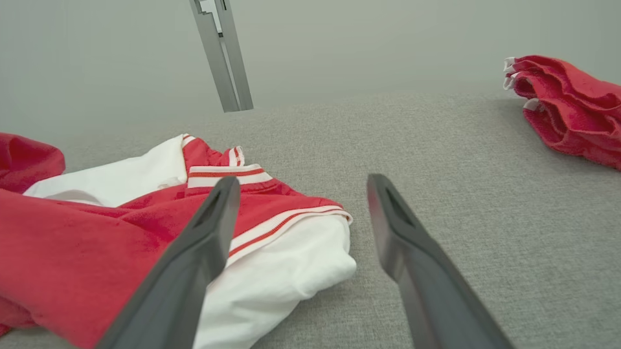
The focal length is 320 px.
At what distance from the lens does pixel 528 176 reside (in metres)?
0.267

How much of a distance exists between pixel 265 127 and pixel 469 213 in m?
0.240

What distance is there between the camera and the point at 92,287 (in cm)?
16.9

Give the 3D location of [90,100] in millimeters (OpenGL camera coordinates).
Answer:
(-544, 183, -743)

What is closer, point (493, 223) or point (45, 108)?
point (493, 223)

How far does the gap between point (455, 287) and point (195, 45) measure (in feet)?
2.415

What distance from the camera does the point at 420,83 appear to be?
73.7 cm

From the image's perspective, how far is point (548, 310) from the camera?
180mm

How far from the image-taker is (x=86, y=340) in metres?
0.159

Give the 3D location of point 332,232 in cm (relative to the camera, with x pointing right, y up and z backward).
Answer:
(1.3, -3.5, -19.7)

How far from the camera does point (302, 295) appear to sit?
16.9 cm

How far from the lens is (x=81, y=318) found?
16.1 centimetres

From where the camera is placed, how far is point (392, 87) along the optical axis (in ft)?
2.429

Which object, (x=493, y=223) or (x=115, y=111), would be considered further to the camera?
(x=115, y=111)

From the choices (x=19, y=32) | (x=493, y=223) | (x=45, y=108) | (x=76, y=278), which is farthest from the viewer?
(x=45, y=108)

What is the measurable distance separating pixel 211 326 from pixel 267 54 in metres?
0.634

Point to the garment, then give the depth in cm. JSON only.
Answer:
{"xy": [39, 250], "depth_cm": 17.6}

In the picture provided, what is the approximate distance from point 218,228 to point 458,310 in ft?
0.191
